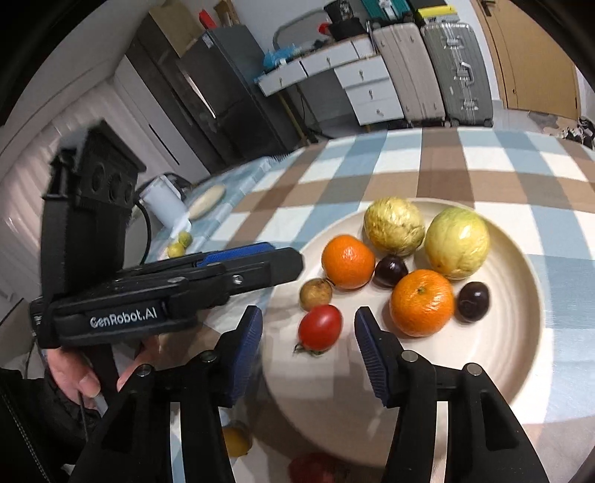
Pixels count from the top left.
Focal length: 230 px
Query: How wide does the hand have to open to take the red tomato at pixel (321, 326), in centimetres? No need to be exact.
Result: Roughly 3 centimetres.
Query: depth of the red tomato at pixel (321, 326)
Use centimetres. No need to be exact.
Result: Somewhere near 15 centimetres.
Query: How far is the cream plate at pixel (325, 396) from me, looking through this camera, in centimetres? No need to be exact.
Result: I'd estimate 13 centimetres.
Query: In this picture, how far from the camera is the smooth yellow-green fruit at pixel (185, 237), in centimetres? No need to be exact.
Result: Depth: 64 centimetres.
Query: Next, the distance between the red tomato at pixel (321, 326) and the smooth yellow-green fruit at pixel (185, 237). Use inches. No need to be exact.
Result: Best guess: 25 inches.
